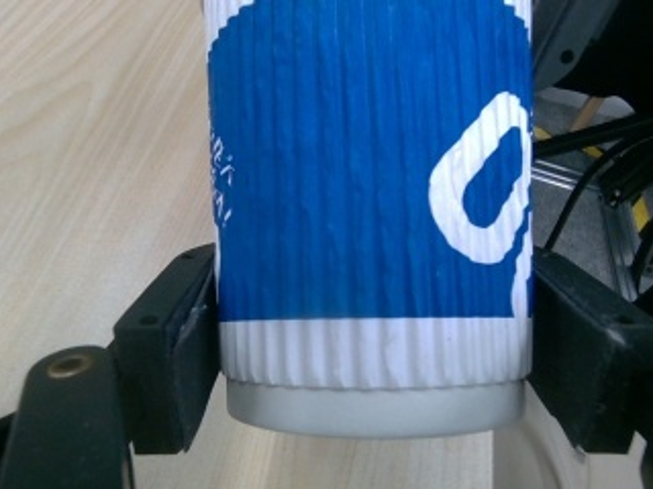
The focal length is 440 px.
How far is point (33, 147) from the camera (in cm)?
21.5
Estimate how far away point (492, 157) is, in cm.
6.6
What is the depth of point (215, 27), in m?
0.074
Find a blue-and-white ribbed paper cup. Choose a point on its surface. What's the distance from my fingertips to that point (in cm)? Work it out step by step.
Where the fingertips would meet: pixel (360, 274), depth: about 11.4 cm
Blue-and-white ribbed paper cup: pixel (368, 90), depth: about 6.2 cm
Forward = object depth - fingertip depth = 6.2 - 11.4 = -5.2 cm
Right of the fingertips: about -0.3 cm
Down from the fingertips: about -2.9 cm
Distance = sqrt(forward^2 + right^2 + down^2) = sqrt((-5.2)^2 + (-0.3)^2 + (-2.9)^2) = 6.0 cm
